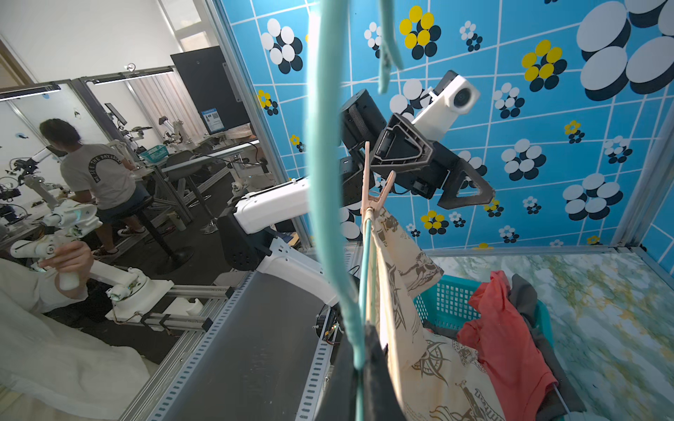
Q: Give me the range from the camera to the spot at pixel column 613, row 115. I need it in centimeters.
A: Approximately 54.7 centimeters
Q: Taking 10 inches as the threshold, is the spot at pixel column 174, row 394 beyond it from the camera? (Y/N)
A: Y
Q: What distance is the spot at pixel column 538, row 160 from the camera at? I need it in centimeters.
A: Approximately 63.3 centimeters
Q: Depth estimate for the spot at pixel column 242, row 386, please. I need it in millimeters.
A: Approximately 558 millimeters
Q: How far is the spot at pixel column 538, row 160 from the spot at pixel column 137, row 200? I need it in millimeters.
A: Approximately 2707 millimeters
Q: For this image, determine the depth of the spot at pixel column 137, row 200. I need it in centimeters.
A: Approximately 200.8 centimeters
